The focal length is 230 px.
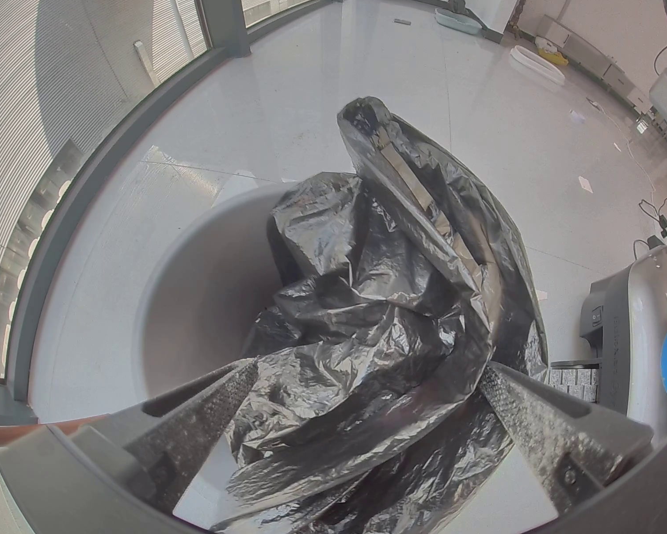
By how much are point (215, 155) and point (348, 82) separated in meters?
0.497

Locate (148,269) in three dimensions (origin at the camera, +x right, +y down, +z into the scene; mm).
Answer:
(-396, 10, 423)

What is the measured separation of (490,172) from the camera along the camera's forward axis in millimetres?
489

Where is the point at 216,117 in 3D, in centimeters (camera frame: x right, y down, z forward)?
(-37.5, -45.1, 59.3)

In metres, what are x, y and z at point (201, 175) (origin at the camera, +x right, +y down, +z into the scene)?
(-0.332, -0.221, 0.509)

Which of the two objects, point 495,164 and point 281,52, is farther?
point 281,52

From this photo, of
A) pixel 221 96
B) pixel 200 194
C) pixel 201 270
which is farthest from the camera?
pixel 221 96

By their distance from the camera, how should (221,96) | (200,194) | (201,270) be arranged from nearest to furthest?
(201,270), (200,194), (221,96)

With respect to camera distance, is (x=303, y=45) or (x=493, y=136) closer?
(x=493, y=136)

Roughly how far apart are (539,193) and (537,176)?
0.075m

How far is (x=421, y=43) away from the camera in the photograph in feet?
2.609

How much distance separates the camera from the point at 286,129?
21.84 inches

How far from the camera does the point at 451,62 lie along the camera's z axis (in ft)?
2.378

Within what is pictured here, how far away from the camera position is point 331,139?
536mm

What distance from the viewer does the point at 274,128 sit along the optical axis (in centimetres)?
55.9

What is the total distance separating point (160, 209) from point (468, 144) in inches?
32.53

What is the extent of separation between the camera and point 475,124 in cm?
55.7

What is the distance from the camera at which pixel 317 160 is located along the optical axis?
0.510 metres

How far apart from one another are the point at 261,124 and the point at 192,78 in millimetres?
477

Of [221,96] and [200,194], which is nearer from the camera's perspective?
[200,194]

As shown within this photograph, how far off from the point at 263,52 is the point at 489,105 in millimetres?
980

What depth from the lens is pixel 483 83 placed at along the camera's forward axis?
26.39 inches

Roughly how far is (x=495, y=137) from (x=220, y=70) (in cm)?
108.8
